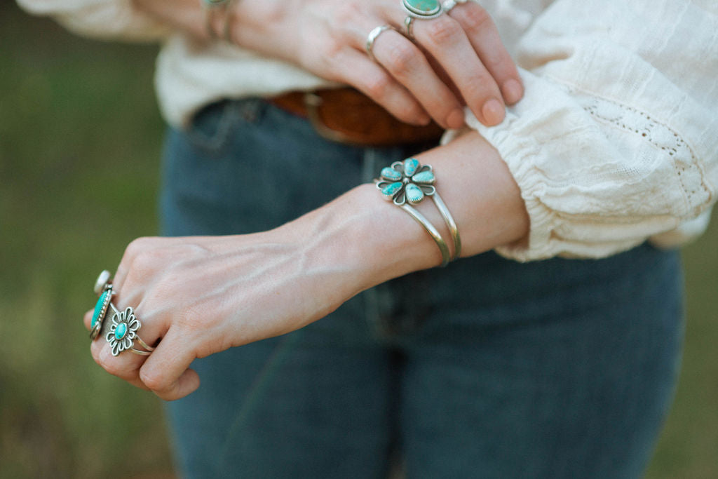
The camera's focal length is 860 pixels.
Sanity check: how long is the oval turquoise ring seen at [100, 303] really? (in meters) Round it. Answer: 0.04 meters
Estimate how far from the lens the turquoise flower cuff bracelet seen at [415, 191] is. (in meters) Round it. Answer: 0.41 meters
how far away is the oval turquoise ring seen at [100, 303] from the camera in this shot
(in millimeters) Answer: 426 millimeters
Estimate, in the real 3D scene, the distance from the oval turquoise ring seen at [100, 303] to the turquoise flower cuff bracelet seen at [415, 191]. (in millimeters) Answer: 165 millimeters
